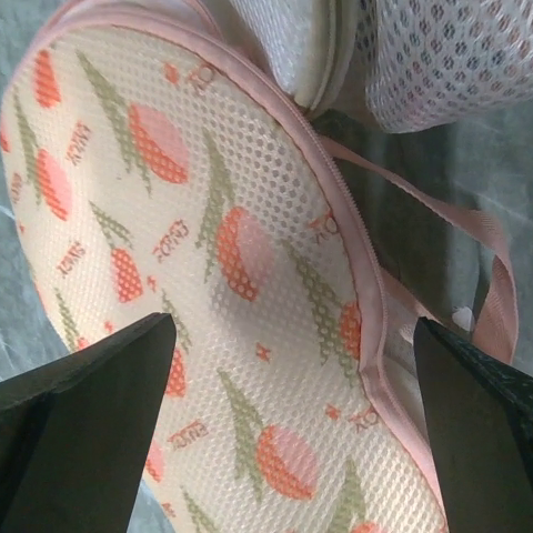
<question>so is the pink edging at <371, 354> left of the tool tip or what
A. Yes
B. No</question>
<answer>B. No</answer>
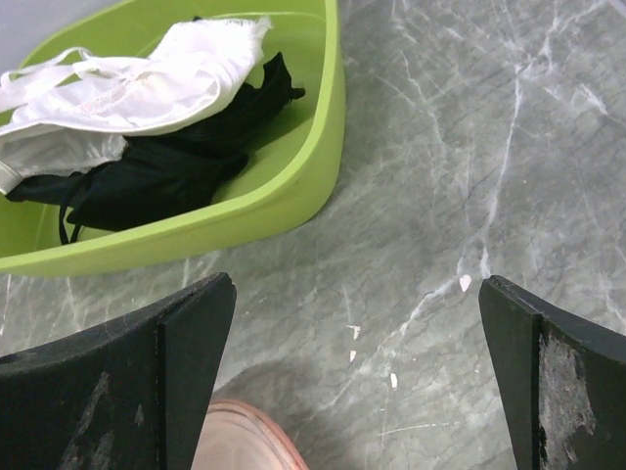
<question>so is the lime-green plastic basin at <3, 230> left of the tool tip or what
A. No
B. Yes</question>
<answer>B. Yes</answer>
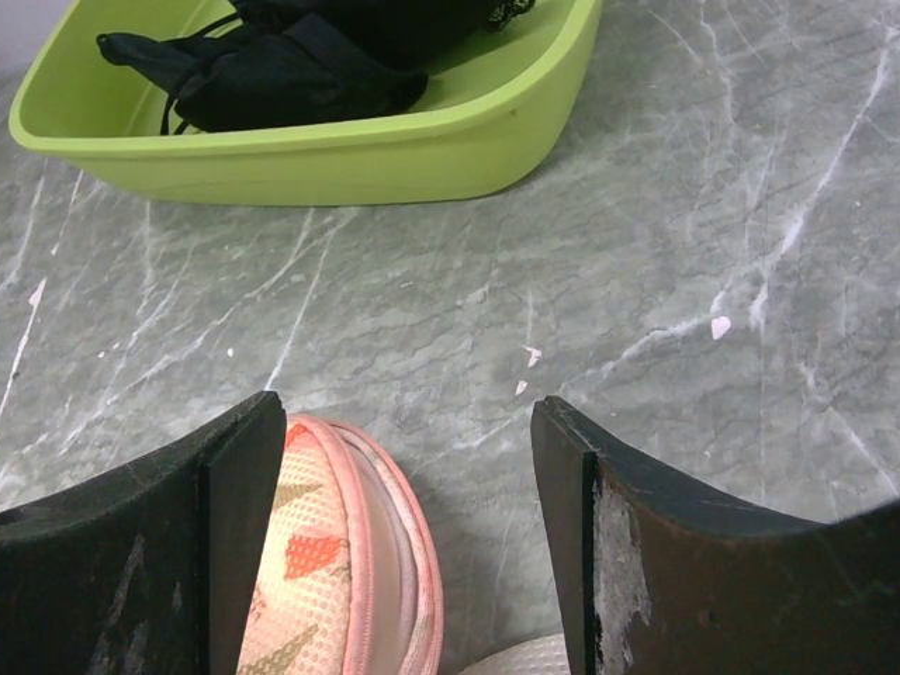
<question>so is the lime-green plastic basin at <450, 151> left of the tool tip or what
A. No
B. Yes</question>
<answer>A. No</answer>
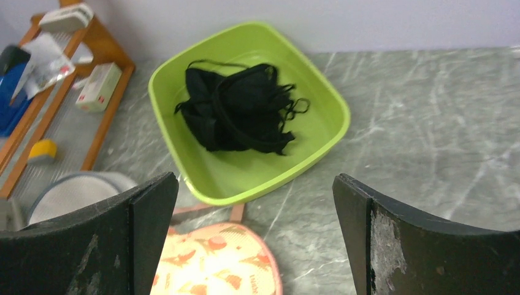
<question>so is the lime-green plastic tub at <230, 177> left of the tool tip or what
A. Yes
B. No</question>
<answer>A. Yes</answer>
